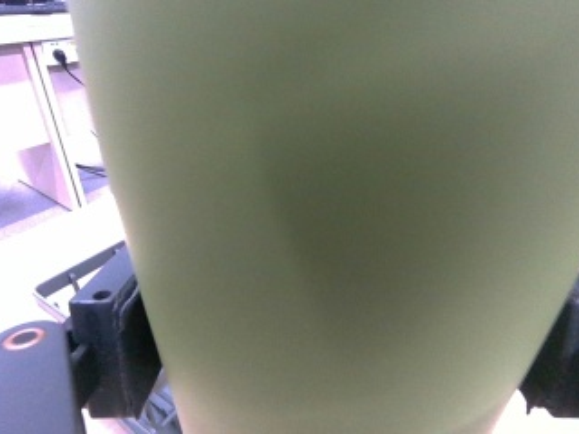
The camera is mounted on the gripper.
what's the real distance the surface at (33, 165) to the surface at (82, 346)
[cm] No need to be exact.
Roughly 197 centimeters in a straight line.
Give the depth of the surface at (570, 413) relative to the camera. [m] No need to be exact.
Approximately 0.07 meters.
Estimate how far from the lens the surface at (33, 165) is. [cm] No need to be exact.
It's 170 centimeters away.
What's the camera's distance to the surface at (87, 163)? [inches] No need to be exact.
That's 80 inches.
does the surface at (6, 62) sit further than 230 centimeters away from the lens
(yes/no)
no
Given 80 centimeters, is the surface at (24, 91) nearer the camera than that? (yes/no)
no
